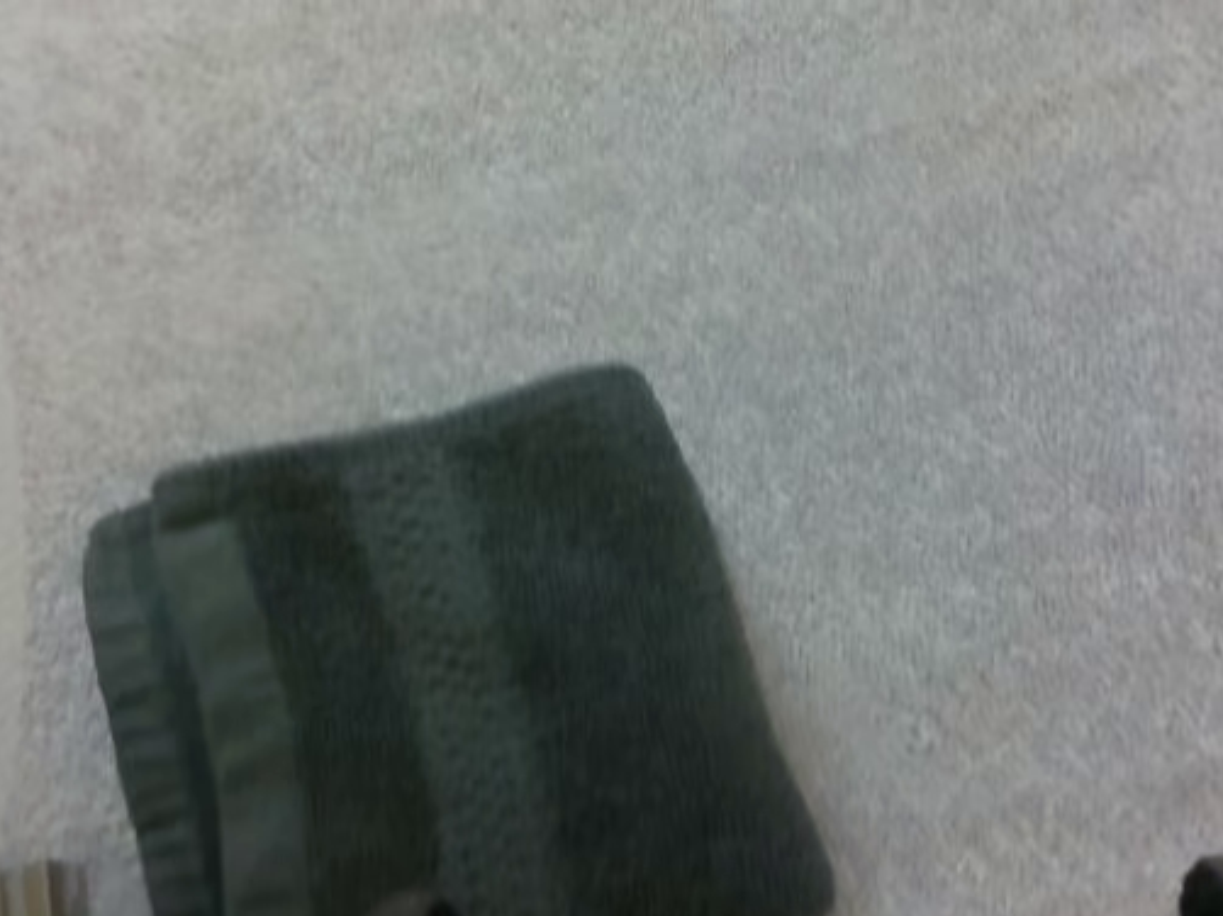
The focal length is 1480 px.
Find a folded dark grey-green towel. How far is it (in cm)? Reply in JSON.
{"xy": [451, 705], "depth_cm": 32.7}
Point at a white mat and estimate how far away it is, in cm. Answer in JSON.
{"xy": [1114, 366], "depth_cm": 37.3}
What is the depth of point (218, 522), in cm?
33.8
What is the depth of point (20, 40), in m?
0.43
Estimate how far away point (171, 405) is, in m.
0.40
